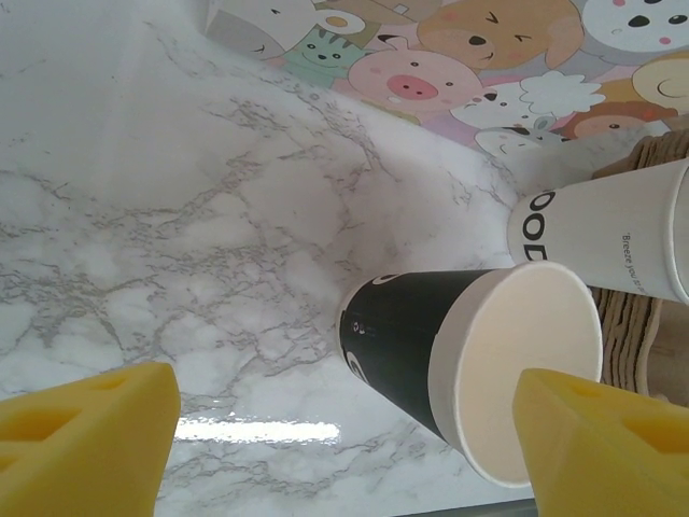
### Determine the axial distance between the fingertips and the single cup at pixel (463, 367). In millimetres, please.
38

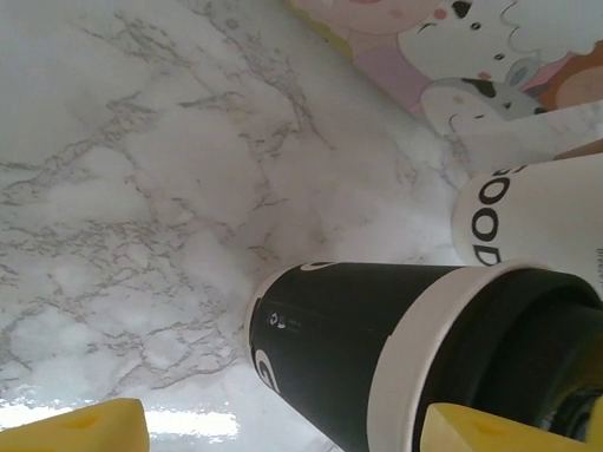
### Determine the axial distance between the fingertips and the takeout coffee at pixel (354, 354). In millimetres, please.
42

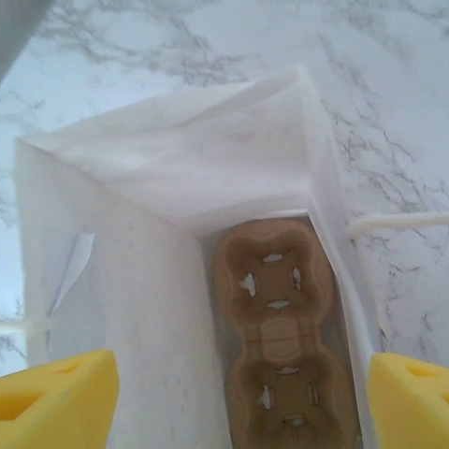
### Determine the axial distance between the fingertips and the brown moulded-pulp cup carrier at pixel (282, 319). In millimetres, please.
187

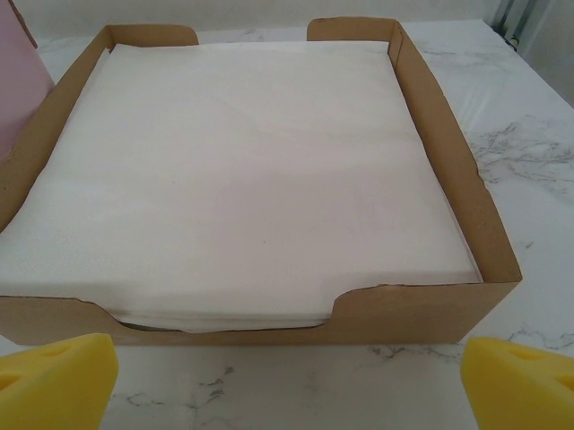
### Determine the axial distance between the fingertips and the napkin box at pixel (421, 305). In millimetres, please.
34

